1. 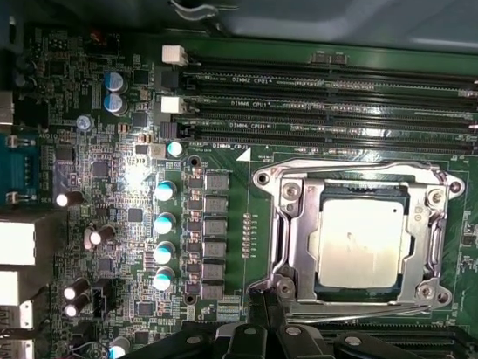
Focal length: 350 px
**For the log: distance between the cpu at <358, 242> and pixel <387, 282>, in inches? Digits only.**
1.0

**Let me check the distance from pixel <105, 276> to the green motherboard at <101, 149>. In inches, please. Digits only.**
2.4

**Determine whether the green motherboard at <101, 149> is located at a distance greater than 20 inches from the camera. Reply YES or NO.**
NO

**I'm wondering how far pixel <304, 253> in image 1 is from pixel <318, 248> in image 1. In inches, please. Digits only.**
0.3

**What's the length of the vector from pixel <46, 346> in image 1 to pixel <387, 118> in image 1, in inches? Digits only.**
7.7

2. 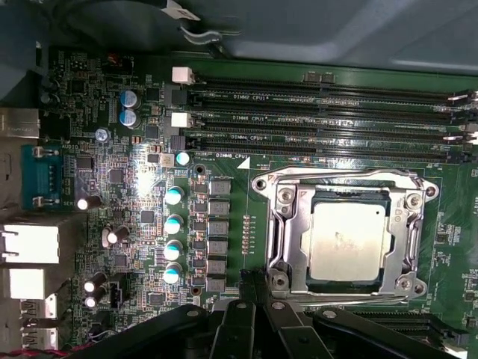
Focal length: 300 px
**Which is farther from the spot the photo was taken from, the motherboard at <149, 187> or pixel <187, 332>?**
motherboard at <149, 187>

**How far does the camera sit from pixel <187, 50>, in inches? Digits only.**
5.8

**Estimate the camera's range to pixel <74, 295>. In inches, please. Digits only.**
6.3

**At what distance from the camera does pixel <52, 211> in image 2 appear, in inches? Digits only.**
5.9

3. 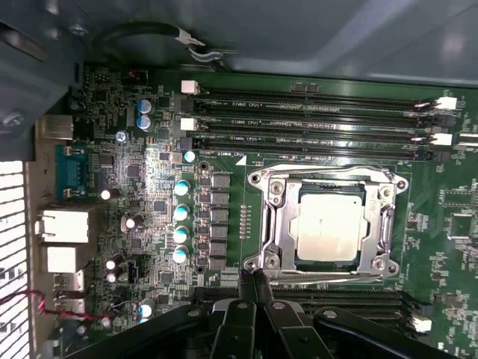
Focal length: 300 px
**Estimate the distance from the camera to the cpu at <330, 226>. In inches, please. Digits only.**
7.3

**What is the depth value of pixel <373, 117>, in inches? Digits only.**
7.2

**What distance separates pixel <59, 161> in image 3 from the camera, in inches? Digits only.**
6.6

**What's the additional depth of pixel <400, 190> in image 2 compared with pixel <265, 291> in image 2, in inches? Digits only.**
1.0

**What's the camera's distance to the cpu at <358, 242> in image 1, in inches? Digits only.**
6.3

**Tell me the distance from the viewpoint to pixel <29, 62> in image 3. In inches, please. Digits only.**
4.0

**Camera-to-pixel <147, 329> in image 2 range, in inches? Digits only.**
3.5

